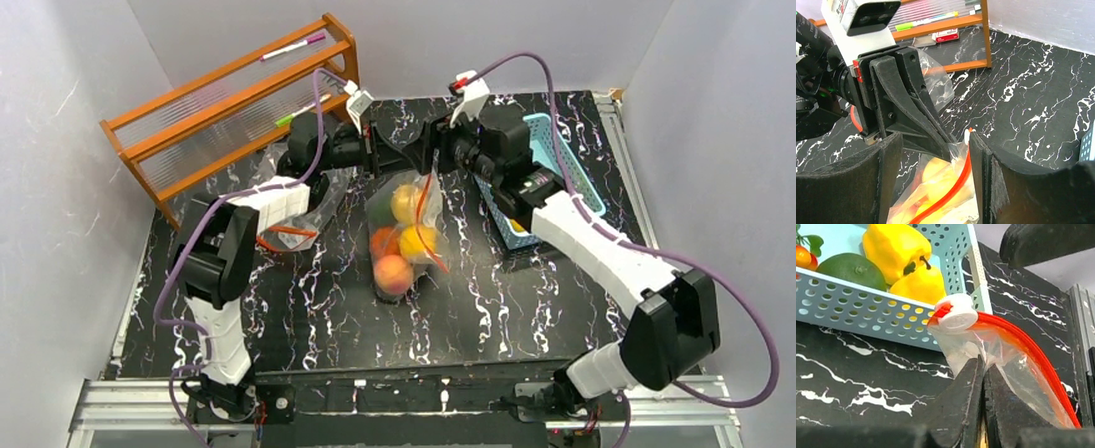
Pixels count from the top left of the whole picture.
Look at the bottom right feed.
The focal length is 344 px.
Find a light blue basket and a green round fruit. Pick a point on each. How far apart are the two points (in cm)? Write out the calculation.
Light blue basket: pixel (844, 303), depth: about 33.3 cm
Green round fruit: pixel (853, 270), depth: about 35.6 cm
Gap across the image: about 3.5 cm
Depth gap = 35.6 - 33.3 = 2.3 cm
Total distance = sqrt(gap across the image^2 + depth gap^2) = sqrt(3.5^2 + 2.3^2) = 4.2 cm
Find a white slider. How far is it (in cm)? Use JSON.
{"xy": [958, 311], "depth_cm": 13.4}
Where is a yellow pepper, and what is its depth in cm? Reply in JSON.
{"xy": [897, 246], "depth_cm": 41.7}
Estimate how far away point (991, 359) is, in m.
0.148
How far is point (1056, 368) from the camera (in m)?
0.561
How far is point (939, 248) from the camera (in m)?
0.545
